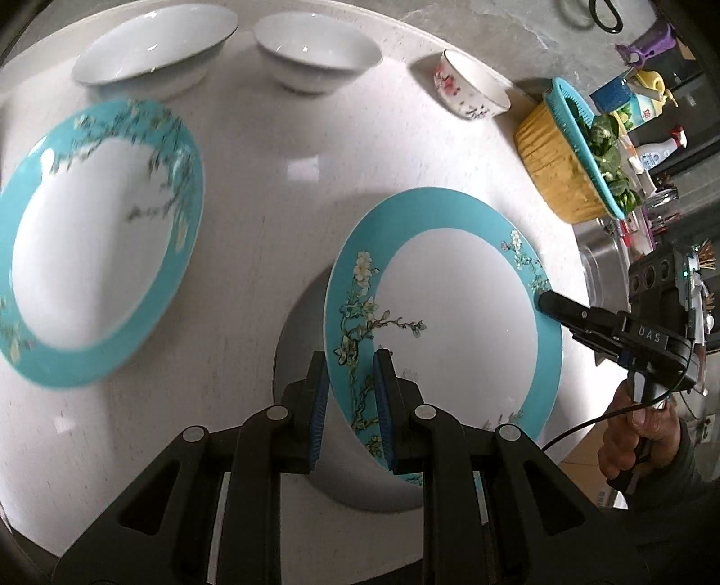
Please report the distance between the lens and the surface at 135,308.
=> 0.12 m
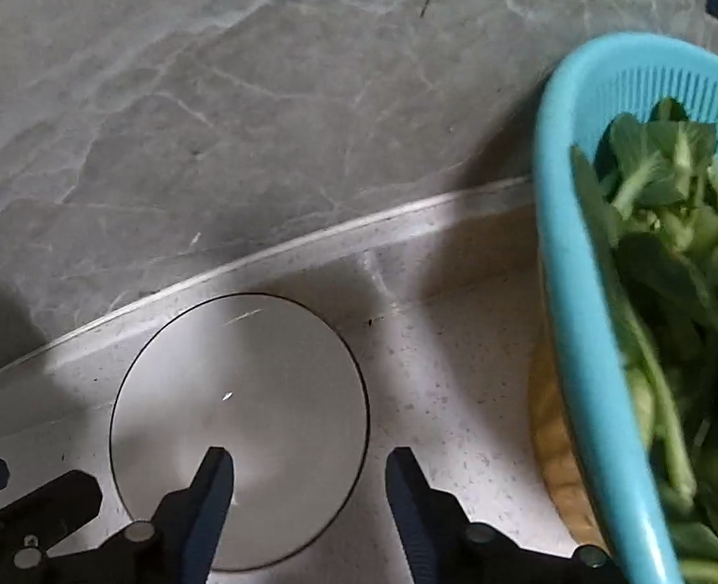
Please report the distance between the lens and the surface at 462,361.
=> 0.21 m
